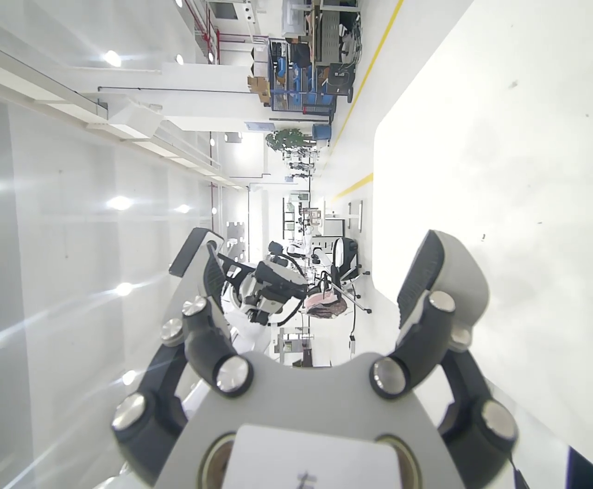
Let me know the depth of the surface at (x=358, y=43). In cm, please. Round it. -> 310 cm
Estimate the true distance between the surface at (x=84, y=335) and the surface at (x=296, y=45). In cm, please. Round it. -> 653 cm
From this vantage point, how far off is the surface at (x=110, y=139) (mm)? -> 4528 mm
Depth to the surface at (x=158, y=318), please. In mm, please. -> 4974 mm
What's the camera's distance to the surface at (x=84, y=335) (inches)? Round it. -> 143 in
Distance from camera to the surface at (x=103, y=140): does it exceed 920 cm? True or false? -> false
